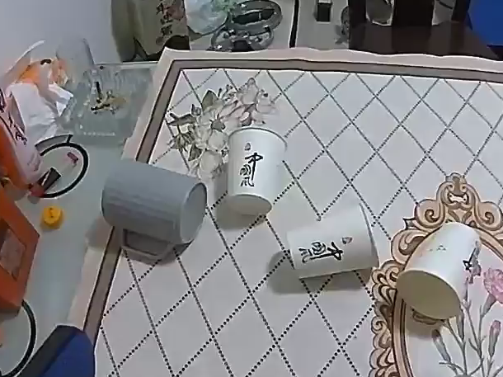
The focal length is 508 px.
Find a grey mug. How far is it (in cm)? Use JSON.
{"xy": [153, 204], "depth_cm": 55.1}
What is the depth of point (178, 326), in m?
0.54
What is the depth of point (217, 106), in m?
0.74
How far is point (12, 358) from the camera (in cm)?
51.8
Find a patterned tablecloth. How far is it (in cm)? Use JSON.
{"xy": [459, 134], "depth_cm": 69.2}
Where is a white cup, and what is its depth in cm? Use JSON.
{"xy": [439, 270], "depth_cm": 49.0}
